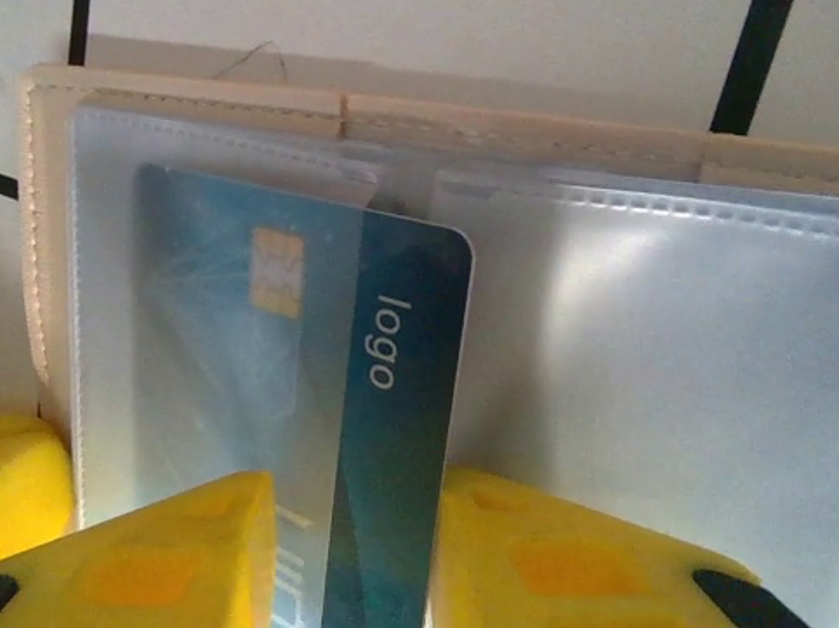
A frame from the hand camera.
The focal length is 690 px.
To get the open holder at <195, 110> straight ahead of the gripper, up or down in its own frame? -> Up
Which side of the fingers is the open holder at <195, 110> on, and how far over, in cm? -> Left: 2 cm
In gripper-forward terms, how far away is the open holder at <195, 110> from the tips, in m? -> ~0.03 m
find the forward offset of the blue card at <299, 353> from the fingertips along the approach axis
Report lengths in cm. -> ~1 cm
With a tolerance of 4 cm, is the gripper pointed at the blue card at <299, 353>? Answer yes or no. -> Yes
